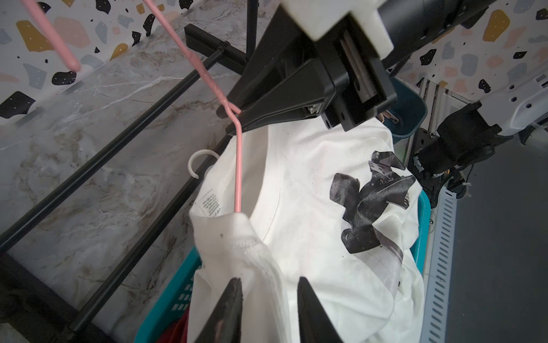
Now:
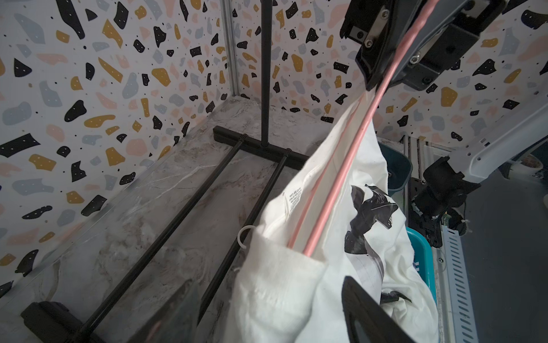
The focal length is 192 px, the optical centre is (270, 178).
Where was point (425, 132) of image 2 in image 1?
[449, 76]
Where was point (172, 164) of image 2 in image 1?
[126, 69]
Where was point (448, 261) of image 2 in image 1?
[438, 224]
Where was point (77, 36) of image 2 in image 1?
out of view
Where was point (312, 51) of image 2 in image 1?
out of view
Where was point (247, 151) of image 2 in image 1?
[227, 67]
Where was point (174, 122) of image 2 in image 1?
[130, 9]
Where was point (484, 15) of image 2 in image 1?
moved
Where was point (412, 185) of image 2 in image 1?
[419, 137]
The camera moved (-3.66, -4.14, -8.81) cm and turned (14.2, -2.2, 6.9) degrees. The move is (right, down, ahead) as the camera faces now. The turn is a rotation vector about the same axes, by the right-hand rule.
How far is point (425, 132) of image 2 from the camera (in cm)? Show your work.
Same point in image 1: (449, 76)
Lens distortion: small, but non-square pixels can throw off triangulation
Depth by eye ≈ 69.4 cm
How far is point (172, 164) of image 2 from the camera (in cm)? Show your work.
Same point in image 1: (126, 69)
Lens distortion: small, but non-square pixels can throw off triangulation
Depth by eye ≈ 60.3 cm
